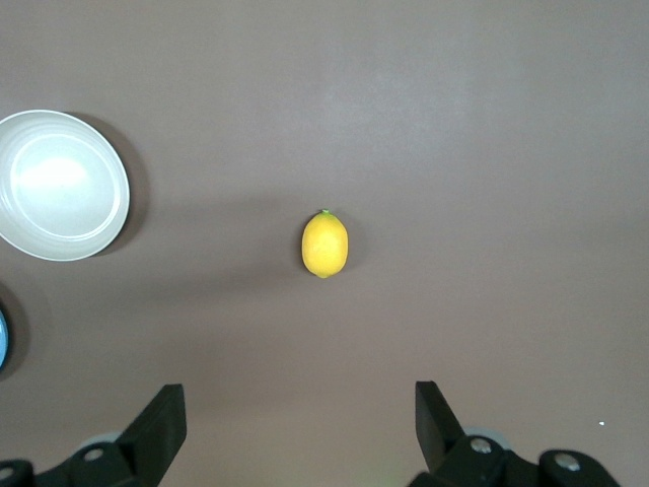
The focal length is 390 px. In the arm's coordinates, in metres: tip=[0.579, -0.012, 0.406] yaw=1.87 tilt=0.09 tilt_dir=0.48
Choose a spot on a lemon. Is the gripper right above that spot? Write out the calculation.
Lemon: at (326, 233)
Going straight down, the gripper lands at: (310, 234)
Error right in the picture ~ 0.019 m
Error up in the picture ~ 0.001 m
Picture right, in the arm's axes = (cos(yaw), sin(yaw)) = (cos(1.87), sin(1.87)) = (-0.295, 0.956)
Picture up, in the arm's axes = (-sin(yaw), cos(yaw)) = (-0.956, -0.295)
Move = error right * picture right + error up * picture up = 0.019 * (-0.295, 0.956) + 0.001 * (-0.956, -0.295) = (-0.007, 0.018) m
New position = tip + move = (0.579, -0.012) + (-0.007, 0.018) = (0.572, 0.006) m
Length of the move = sqrt((-0.007)**2 + 0.018**2) = 0.019 m
Lined up (within 0.02 m)? 0.019 < 0.02, so yes
